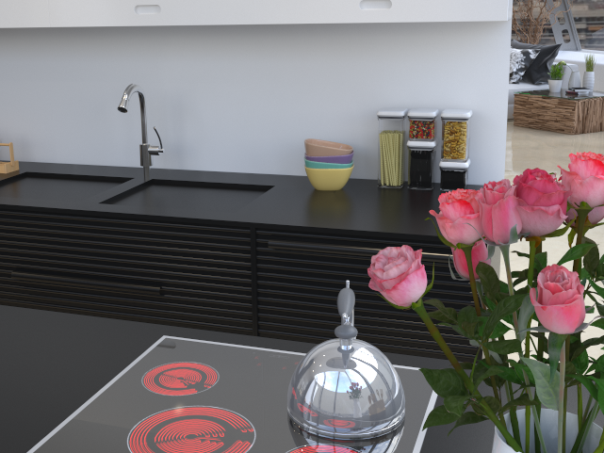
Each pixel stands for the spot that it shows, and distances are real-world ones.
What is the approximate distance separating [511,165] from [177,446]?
7206mm

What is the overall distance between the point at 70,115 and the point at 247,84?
3.05ft

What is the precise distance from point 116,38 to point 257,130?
2.61 ft

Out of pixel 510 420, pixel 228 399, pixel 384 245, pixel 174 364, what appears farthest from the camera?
pixel 384 245

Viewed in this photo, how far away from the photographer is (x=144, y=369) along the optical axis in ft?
5.75

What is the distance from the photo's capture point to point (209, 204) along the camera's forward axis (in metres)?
3.24

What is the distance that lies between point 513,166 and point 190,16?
5496mm

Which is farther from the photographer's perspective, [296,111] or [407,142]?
[296,111]

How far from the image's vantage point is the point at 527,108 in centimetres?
1046

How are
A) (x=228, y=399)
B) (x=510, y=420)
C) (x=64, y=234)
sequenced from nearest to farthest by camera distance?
(x=510, y=420) → (x=228, y=399) → (x=64, y=234)

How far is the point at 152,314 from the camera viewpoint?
3143 millimetres

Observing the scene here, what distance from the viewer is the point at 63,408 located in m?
1.59

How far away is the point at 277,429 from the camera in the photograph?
1516 millimetres

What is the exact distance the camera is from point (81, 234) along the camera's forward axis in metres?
3.14

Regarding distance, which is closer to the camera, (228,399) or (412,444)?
(412,444)

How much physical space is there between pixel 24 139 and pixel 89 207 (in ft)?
3.73

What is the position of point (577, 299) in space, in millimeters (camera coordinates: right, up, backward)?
(231, -62, -727)

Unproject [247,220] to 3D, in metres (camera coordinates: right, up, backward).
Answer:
(-0.19, 0.02, -2.93)

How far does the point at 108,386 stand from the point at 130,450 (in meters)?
0.26

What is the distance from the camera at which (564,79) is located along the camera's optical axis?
1129 cm

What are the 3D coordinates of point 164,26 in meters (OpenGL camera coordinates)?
(-0.62, 0.90, -3.69)

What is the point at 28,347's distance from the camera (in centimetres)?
186

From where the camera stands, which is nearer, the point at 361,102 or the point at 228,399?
the point at 228,399
